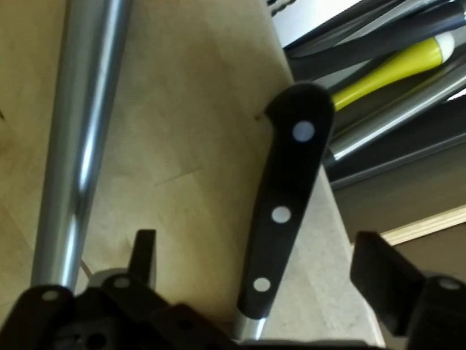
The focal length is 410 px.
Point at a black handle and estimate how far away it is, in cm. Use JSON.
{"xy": [299, 111], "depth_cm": 14.8}
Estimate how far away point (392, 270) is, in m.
0.13
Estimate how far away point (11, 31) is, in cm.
16.4
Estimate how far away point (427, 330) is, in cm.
9.1
